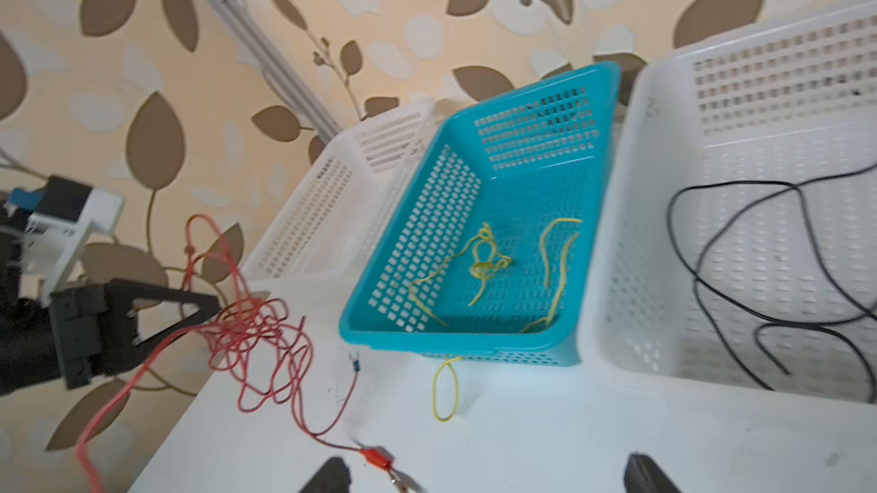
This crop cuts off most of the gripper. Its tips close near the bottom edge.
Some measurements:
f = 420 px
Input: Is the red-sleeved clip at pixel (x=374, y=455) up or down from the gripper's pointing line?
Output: In the tool frame, pointing straight at the red-sleeved clip at pixel (x=374, y=455) requires the gripper to move down.
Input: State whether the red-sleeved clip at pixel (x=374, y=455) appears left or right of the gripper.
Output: From the hand's current position, the red-sleeved clip at pixel (x=374, y=455) is to the left.
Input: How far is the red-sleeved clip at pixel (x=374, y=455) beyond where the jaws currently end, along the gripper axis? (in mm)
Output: Projected onto the approach axis, the distance from the fingertips to the red-sleeved clip at pixel (x=374, y=455) comes to 230 mm.
